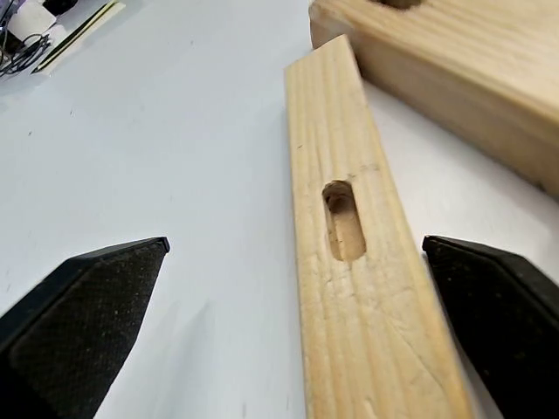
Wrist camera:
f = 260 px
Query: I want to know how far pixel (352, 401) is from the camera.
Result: Looks like 61 mm.
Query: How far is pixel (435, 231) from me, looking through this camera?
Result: Around 94 mm.
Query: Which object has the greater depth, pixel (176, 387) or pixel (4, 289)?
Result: Pixel (4, 289) lies farther out.
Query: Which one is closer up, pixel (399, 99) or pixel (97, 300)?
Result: Pixel (97, 300) is nearer.
